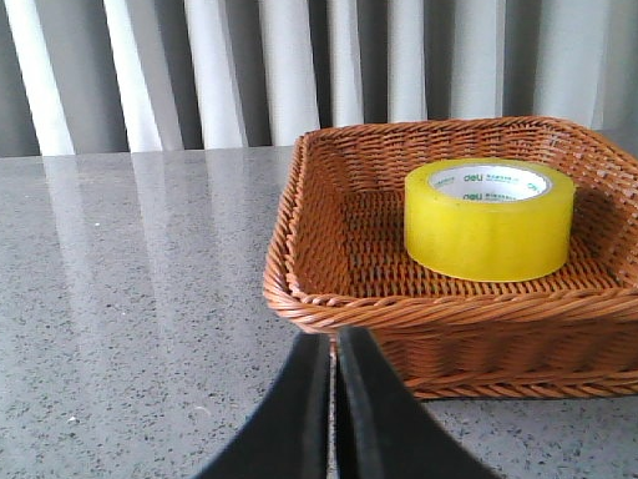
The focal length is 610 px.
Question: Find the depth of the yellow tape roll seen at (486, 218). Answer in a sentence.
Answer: The yellow tape roll seen at (486, 218) has a depth from the camera of 14.7 inches.

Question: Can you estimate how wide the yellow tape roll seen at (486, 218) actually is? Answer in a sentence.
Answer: The width of the yellow tape roll seen at (486, 218) is 4.2 inches.

